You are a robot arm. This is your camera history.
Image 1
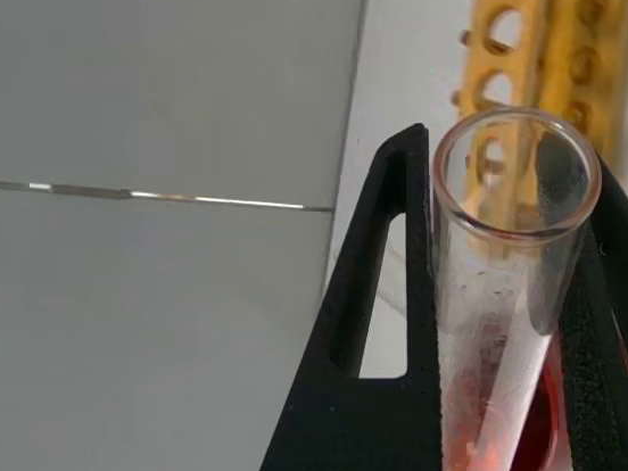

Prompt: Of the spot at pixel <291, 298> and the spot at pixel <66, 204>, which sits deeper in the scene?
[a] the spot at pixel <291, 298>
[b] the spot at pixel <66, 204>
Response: [a]

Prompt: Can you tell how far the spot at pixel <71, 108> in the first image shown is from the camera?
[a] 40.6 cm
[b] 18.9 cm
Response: [a]

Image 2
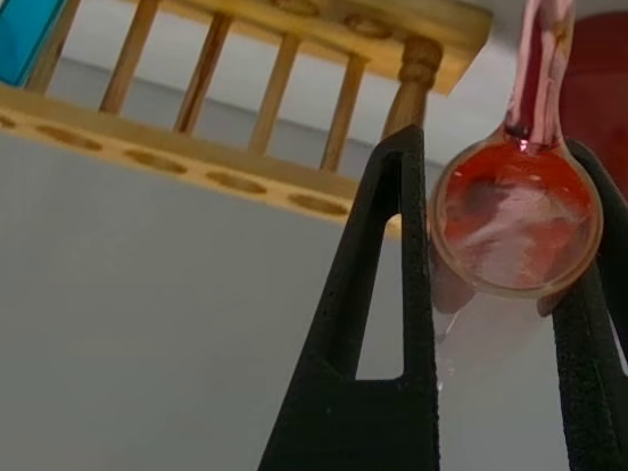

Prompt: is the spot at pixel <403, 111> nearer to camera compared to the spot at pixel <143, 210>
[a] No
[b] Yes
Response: [b]

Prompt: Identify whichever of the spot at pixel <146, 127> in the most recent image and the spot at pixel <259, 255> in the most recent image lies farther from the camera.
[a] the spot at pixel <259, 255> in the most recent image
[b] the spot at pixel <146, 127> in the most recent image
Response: [a]

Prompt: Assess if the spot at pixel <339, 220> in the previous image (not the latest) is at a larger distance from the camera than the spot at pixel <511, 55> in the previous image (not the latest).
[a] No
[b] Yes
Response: [b]

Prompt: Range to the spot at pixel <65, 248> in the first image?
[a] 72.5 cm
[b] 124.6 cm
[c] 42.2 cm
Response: [c]

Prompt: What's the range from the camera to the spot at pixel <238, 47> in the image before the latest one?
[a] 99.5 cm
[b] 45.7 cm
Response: [b]

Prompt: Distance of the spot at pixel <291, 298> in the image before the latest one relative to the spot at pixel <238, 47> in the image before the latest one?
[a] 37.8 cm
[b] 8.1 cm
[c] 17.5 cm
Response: [c]

